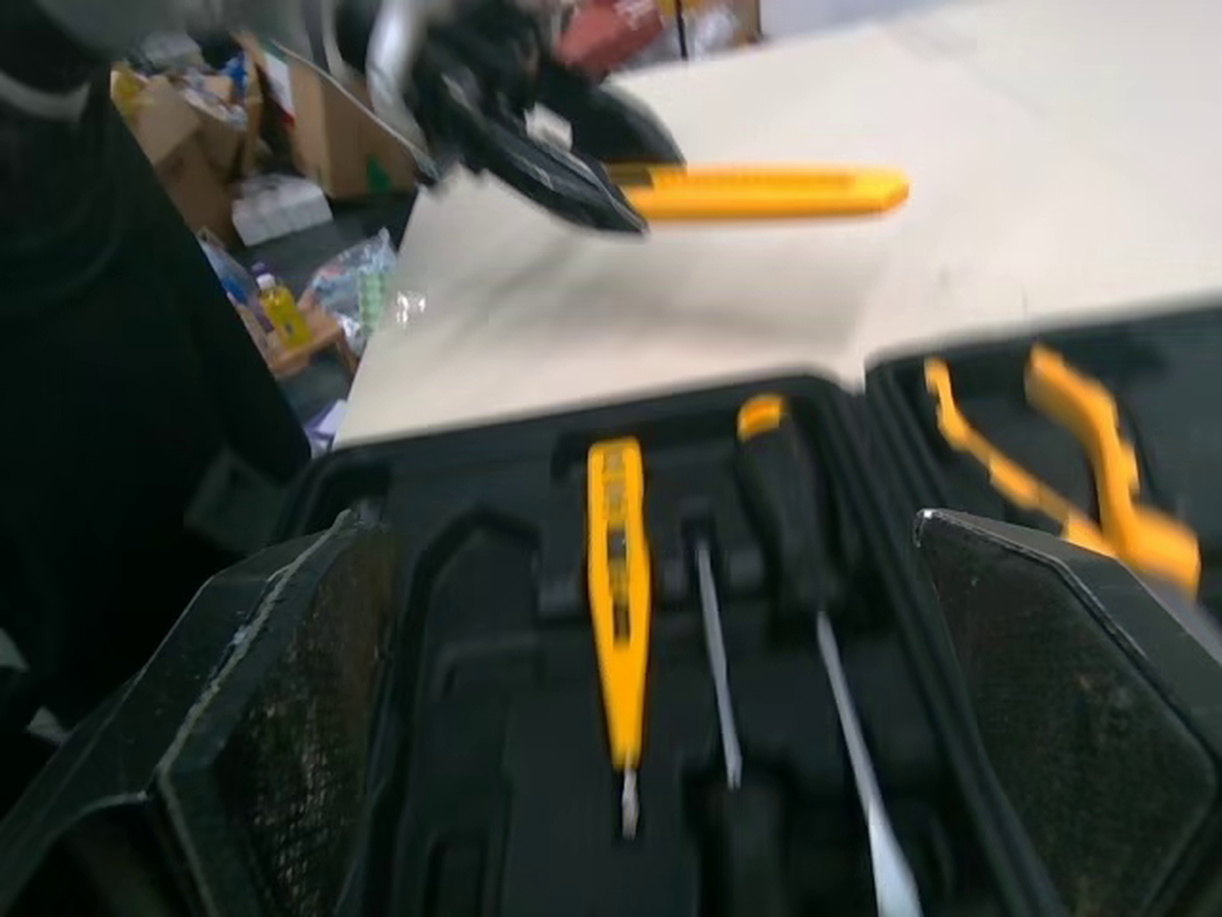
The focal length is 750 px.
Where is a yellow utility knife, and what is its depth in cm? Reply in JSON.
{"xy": [617, 469], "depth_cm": 24.3}
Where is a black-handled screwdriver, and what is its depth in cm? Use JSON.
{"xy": [774, 459], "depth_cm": 22.8}
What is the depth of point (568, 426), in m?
0.255
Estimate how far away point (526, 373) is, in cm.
31.6
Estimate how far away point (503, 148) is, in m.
0.272
